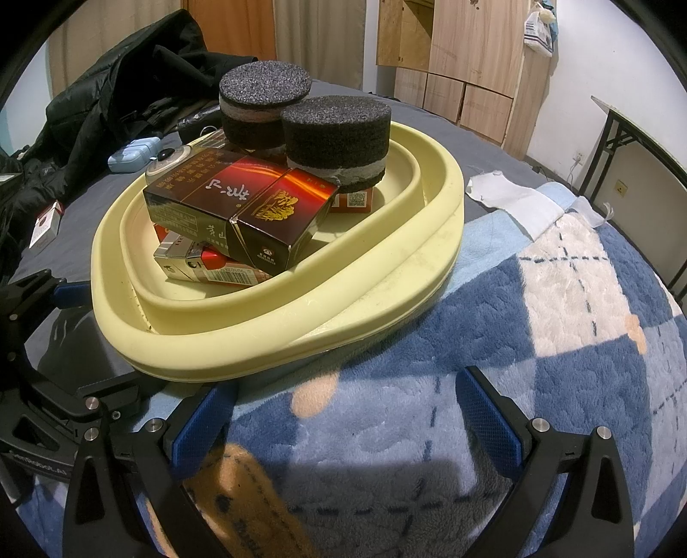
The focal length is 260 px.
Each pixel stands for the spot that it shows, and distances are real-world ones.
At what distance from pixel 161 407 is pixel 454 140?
0.382m

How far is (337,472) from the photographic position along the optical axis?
0.319 feet

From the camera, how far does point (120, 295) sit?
0.125 metres

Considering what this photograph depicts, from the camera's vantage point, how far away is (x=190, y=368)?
8.8 cm

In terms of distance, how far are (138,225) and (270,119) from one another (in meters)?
0.137

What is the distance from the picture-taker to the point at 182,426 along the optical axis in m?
0.070

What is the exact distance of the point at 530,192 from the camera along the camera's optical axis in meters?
0.208

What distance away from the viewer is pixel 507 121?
1080mm

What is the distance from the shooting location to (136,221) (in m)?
0.171

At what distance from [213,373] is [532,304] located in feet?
0.571

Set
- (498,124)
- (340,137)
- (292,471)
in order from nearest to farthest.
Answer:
(292,471)
(340,137)
(498,124)

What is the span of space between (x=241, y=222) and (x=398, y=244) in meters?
0.074

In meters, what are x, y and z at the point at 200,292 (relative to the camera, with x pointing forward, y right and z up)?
(0.150, -0.087, 0.002)

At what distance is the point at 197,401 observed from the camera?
0.279 ft

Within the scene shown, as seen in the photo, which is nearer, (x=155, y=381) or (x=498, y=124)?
(x=155, y=381)

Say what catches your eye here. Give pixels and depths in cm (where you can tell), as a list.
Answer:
- blanket (579,343)
- sheet (64,231)
- small case (133,152): 26.1 cm
- large box (240,205): 11.8 cm
- jacket (116,98)

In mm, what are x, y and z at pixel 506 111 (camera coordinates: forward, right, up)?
(1047, 928, 1040)

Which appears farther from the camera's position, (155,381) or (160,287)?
(160,287)
